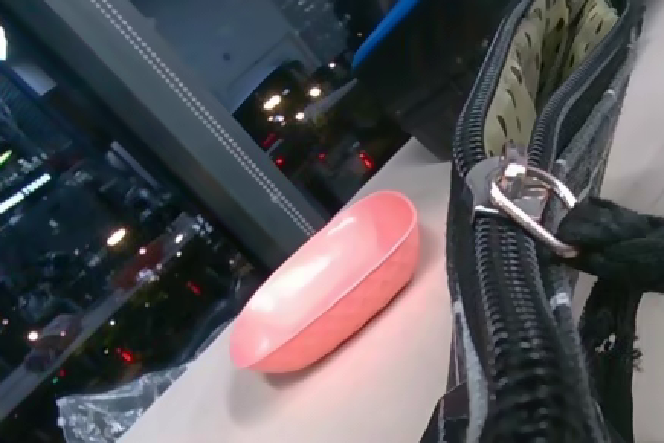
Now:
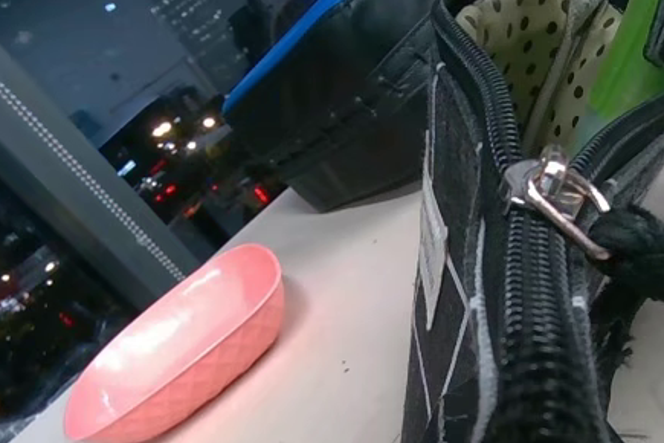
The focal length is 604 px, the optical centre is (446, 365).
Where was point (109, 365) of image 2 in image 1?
[262, 306]
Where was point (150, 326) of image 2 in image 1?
[294, 270]
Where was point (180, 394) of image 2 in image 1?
[331, 325]
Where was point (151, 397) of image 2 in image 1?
[307, 328]
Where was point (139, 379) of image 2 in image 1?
[289, 317]
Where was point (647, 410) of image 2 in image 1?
out of view
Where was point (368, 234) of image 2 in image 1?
hidden
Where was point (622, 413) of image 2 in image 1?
out of view
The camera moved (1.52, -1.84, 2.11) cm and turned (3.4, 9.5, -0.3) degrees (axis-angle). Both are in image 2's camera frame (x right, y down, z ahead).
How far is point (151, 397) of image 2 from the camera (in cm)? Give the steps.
In image 1: (307, 328)
Lens distortion: small
With the camera's turn undone = (307, 328) rotated by (-3.4, -9.5, 0.3) degrees = (197, 362)
Shift in x = 197 - 151 = 46 px
Pixels from centre = 197 - 446 = -249 px
Depth = (focal length · move right - pixels from centre · move ahead) / shift = (604 · 1.52 - (-249) · 2.11) / 46 = (918.08 - (-525.39)) / 46 = 1443.47 / 46 = 31.4 cm
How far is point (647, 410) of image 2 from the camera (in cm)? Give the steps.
In image 1: out of view, so can't triangulate
Estimated depth ≈ 16.4 cm
